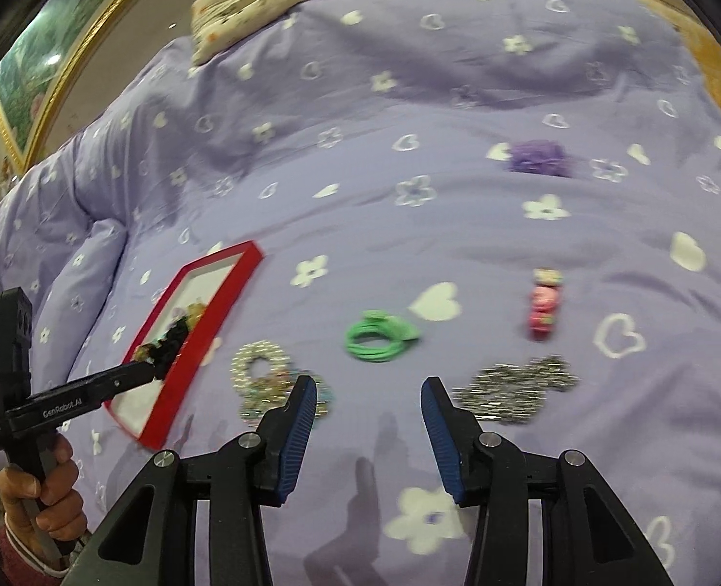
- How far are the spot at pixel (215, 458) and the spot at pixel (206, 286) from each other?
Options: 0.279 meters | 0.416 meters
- 0.416 meters
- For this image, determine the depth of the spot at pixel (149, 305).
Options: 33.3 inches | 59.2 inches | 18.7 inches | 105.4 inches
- 18.7 inches
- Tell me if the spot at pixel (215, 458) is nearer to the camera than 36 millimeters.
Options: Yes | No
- No
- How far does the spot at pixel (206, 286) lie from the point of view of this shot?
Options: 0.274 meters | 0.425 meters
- 0.425 meters
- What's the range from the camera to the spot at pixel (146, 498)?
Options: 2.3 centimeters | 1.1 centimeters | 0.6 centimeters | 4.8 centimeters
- 4.8 centimeters
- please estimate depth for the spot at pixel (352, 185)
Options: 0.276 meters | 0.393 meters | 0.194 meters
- 0.393 meters
